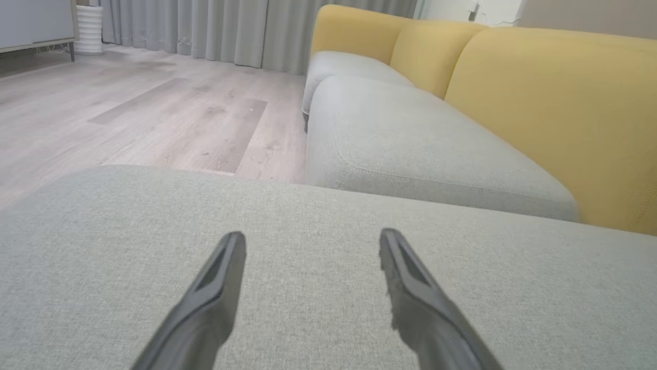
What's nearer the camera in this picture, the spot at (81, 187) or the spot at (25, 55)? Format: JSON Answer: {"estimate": "spot at (81, 187)"}
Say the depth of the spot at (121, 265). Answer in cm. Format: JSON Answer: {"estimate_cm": 27.0}
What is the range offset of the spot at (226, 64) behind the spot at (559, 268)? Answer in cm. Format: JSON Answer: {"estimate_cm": 320.0}
